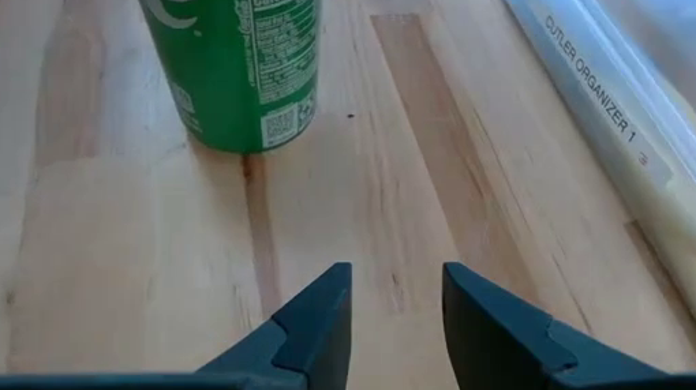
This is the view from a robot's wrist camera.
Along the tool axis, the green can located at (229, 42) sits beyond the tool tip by 2.3 inches.
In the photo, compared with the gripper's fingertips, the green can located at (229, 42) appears higher.
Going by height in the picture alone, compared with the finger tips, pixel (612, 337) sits lower.
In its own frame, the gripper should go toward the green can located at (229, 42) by 2.1 inches to the left and 2.2 inches up.
